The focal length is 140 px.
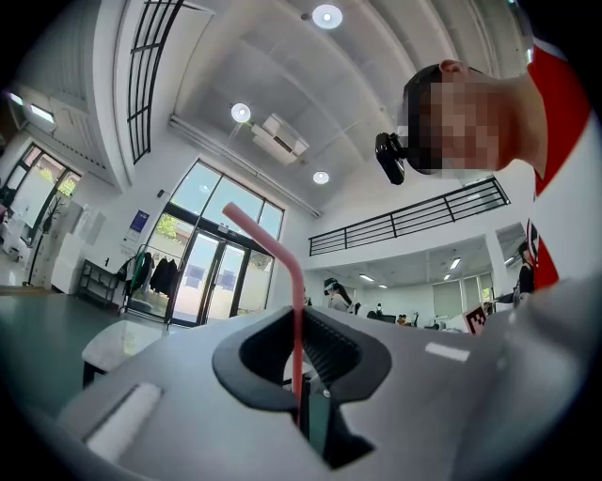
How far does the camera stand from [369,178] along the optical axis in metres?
4.762

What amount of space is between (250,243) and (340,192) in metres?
4.062

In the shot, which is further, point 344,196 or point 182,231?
point 344,196

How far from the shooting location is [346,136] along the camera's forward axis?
4074mm

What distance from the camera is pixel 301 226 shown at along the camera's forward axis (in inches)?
227.04

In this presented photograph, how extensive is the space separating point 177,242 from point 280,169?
4.435 m

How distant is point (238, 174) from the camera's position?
13.814 feet

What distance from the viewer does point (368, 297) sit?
735.7 cm

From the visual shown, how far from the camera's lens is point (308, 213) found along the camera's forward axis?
6.227 m

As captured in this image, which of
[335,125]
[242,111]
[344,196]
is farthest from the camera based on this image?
[344,196]

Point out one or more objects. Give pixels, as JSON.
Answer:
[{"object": "straw", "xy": [295, 281]}]

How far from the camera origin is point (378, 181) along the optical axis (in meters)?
4.432

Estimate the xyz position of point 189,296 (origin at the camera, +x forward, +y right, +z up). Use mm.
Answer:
(2852, -2666, -1438)

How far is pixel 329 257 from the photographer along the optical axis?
478.4cm

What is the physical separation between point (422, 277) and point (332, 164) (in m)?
6.380

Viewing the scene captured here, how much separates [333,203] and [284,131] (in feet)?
10.845

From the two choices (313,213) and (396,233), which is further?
(313,213)

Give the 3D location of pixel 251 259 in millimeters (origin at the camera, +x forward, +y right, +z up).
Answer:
(4289, -1454, -679)
